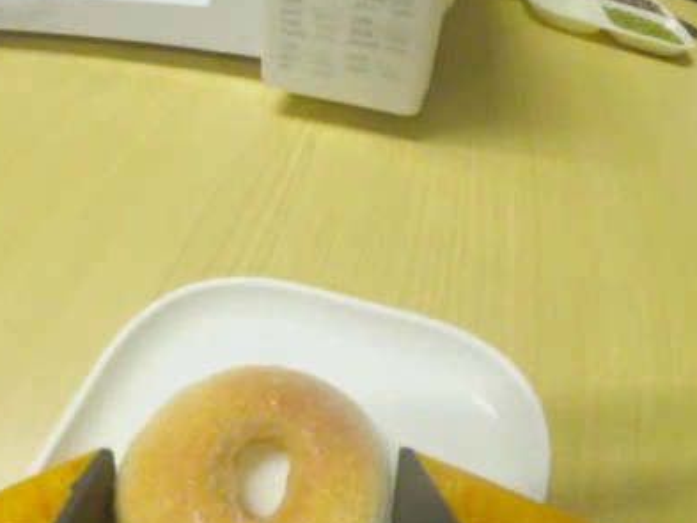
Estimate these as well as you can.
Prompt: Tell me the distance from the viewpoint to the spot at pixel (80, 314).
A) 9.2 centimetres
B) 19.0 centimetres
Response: B) 19.0 centimetres

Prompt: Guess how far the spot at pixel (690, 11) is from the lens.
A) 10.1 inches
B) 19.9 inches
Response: B) 19.9 inches

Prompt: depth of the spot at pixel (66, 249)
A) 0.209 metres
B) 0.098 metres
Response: A) 0.209 metres

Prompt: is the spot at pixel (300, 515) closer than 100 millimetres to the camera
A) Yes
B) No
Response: B) No

